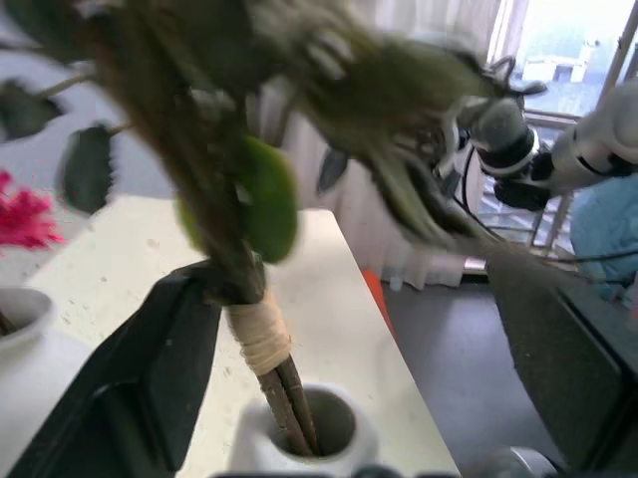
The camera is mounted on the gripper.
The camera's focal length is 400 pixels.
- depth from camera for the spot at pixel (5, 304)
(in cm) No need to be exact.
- 19 cm
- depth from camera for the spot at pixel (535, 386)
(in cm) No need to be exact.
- 8 cm
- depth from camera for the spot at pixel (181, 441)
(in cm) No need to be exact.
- 7 cm
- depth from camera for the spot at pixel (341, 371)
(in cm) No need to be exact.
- 36 cm
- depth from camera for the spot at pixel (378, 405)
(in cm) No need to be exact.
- 33 cm
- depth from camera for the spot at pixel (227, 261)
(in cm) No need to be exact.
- 9 cm
